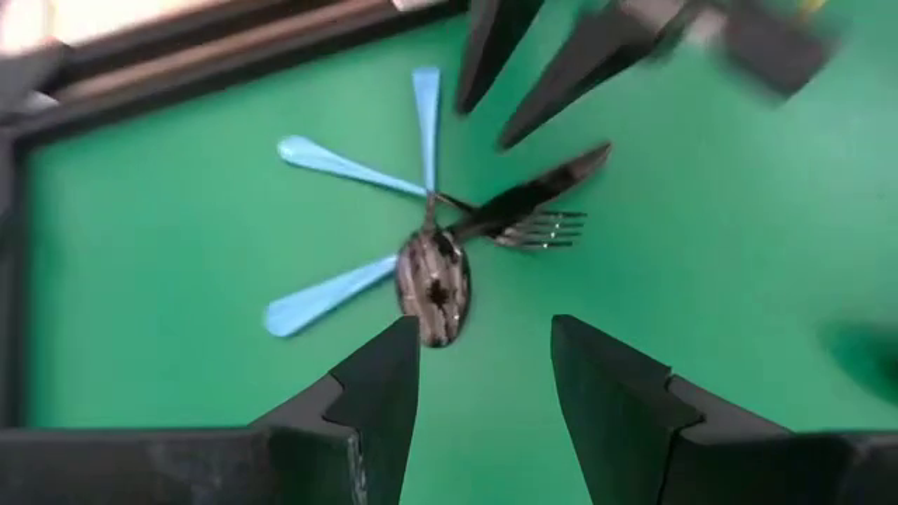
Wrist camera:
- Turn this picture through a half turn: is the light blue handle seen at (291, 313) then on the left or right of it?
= right
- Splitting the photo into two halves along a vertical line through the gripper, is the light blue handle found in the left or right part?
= left
